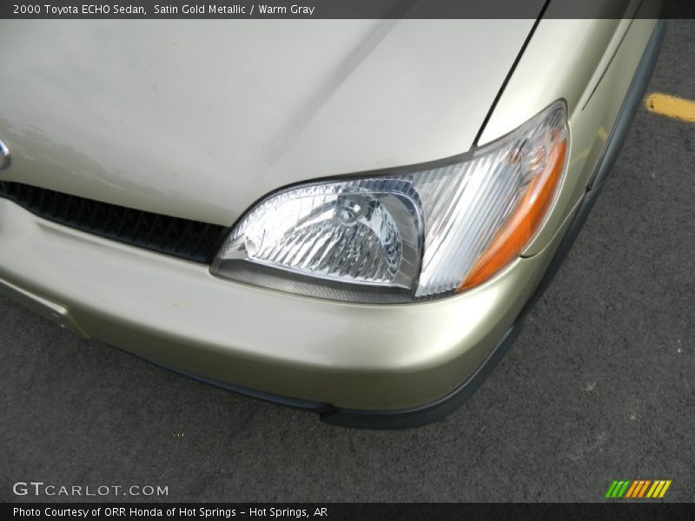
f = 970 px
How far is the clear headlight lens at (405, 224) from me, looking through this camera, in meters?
1.203m.
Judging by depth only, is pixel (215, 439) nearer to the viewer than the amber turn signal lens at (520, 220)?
No.
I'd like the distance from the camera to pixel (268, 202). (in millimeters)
1209mm.
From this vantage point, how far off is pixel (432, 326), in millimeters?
1193mm.
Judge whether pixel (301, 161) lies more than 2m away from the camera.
No.
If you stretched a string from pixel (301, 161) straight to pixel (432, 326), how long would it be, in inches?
10.2in.
